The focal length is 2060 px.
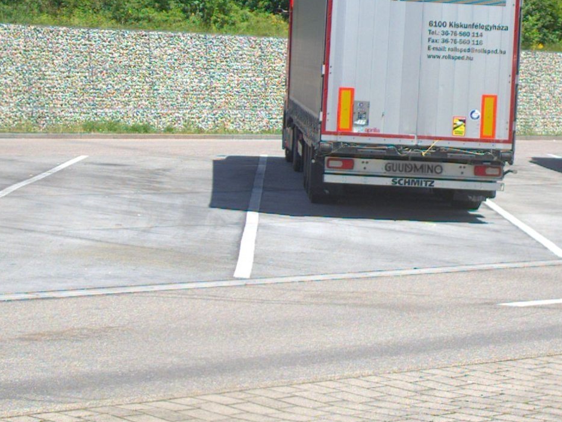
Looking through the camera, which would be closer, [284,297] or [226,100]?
[284,297]

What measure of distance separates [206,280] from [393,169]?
857 centimetres

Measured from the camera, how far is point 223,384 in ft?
37.7

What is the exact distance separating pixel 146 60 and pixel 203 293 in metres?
35.5

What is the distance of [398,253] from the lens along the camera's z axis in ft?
72.6

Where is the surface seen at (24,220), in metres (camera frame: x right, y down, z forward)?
(-2.98, 0.12, 23.96)

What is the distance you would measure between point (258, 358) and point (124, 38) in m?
40.1

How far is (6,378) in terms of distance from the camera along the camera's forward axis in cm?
1147

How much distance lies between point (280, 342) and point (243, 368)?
5.14 feet

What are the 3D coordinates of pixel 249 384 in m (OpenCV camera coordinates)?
(-0.17, 0.94, 11.28)

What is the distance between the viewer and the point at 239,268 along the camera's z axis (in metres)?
19.9

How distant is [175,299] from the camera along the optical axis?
55.2 feet

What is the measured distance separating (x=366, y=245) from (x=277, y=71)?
108 feet

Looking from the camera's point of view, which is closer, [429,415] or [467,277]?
[429,415]

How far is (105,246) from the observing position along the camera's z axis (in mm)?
21488

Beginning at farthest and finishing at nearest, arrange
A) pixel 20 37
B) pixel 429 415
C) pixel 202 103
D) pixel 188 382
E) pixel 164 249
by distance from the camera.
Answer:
1. pixel 202 103
2. pixel 20 37
3. pixel 164 249
4. pixel 188 382
5. pixel 429 415

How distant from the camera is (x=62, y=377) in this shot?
37.7 feet

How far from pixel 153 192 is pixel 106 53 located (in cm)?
2245

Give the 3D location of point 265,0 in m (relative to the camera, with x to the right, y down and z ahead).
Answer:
(-0.46, -6.00, 59.01)

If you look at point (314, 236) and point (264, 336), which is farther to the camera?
point (314, 236)

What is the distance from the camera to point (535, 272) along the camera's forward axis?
20.5 metres

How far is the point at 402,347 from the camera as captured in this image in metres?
13.2

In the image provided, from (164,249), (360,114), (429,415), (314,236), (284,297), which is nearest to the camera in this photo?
(429,415)
